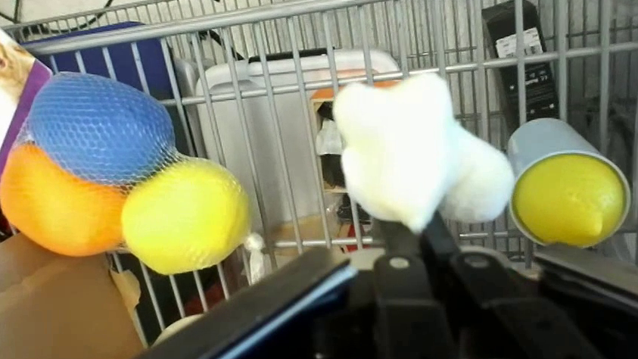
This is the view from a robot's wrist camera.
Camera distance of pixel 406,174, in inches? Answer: ~6.2 in
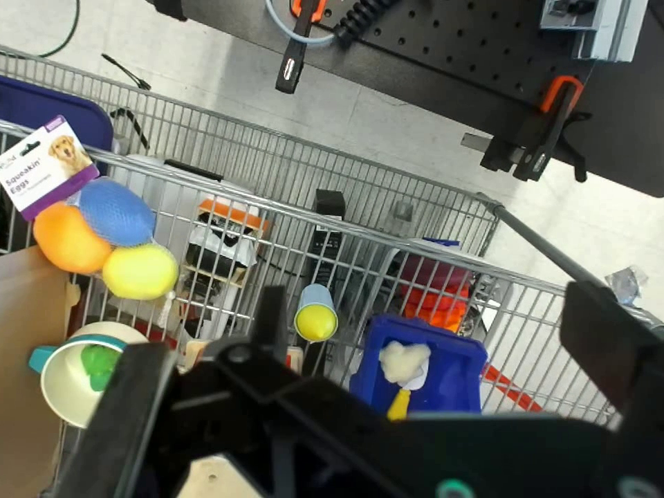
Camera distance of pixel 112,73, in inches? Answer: ~47.2 in
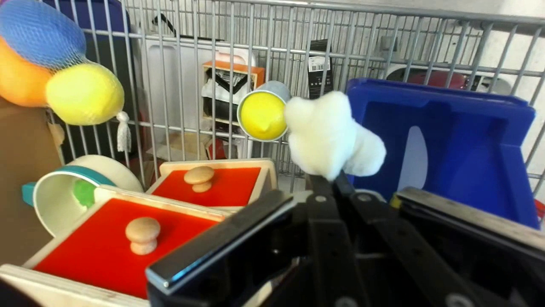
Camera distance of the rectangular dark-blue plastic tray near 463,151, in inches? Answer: ~11.0 in
